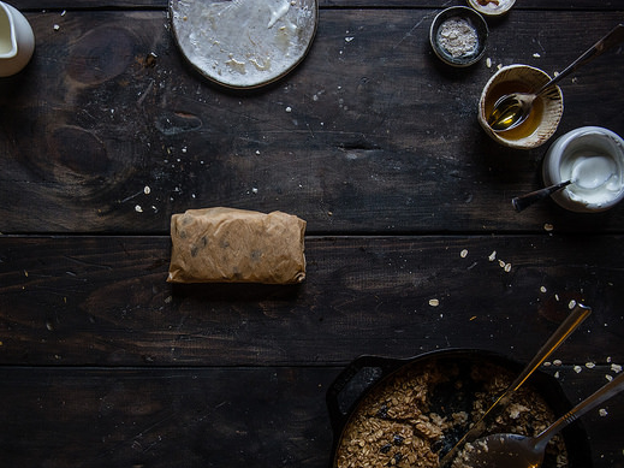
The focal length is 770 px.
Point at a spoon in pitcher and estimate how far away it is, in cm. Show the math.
Location: (578, 177)
Endpoints: (512, 206), (608, 166)
Span in pixels = √((608 - 512)² + (206 - 166)²) = 104 px
Physical span ≈ 10.8 cm
Depth = focal length × physical span / span in pixels = 770 × 10.8 / 104 = 80.0 cm
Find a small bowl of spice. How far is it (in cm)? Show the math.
Location: (458, 36)
Endpoints: (451, 7), (467, 65)
Span in pixels = √((467 - 451)² + (65 - 7)²) = 60 px
Physical span ≈ 6.3 cm
Depth = focal length × physical span / span in pixels = 770 × 6.3 / 60 = 80.8 cm
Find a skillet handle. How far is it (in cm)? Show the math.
Location: (346, 381)
Endpoints: (328, 414), (380, 357)
Span in pixels = √((380 - 328)² + (414 - 357)²) = 77 px
Physical span ≈ 7.2 cm
Depth = focal length × physical span / span in pixels = 770 × 7.2 / 77 = 72.0 cm
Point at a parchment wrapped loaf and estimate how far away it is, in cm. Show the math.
Location: (237, 247)
Endpoints: (172, 246), (302, 248)
Span in pixels = √((302 - 172)² + (248 - 246)²) = 130 px
Physical span ≈ 13.2 cm
Depth = focal length × physical span / span in pixels = 770 × 13.2 / 130 = 78.2 cm
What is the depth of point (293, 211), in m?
0.81
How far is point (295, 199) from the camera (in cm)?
80.8
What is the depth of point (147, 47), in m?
0.82
